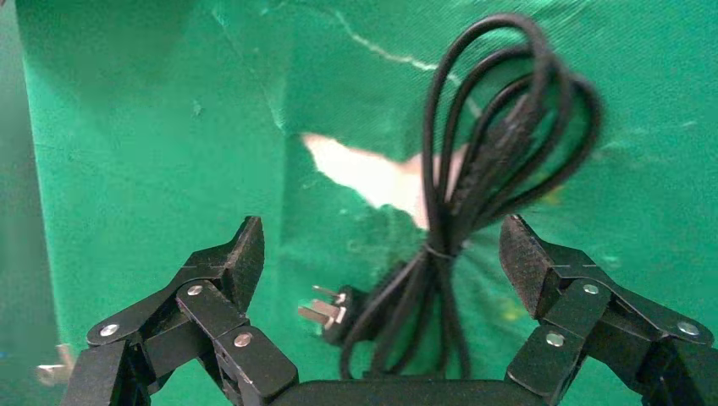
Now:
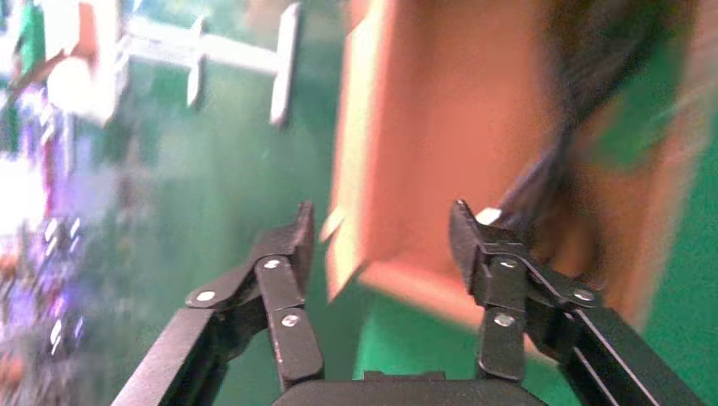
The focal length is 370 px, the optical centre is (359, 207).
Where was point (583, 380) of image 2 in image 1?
on the gripper
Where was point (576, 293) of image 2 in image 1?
on the gripper
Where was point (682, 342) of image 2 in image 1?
out of view
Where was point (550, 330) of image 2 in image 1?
on the gripper
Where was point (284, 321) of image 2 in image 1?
on the gripper
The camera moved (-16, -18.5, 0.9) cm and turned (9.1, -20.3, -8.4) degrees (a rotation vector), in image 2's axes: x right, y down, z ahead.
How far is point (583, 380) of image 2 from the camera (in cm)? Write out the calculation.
In image 1: it moves with the camera, so can't triangulate
Depth by eye: about 9.4 cm
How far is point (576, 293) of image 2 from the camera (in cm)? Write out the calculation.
In image 1: it moves with the camera, so can't triangulate
Depth by eye: about 10.3 cm
